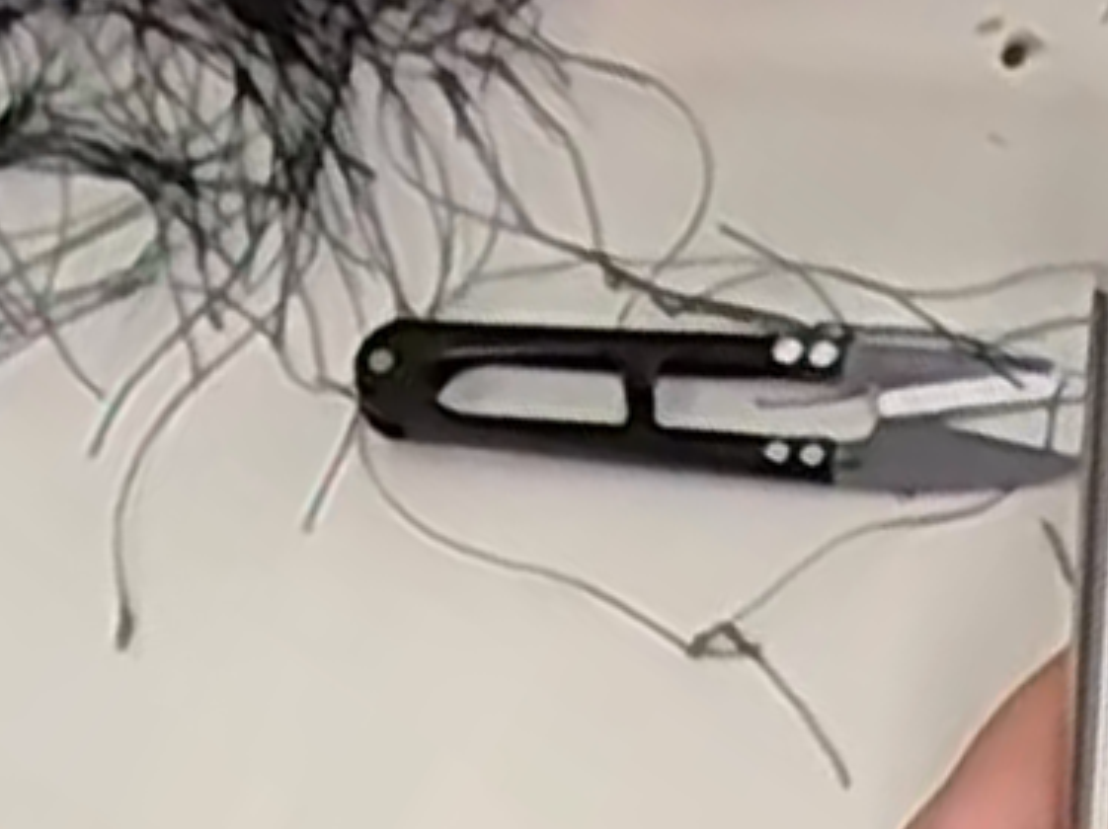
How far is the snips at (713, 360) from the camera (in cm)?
33.3
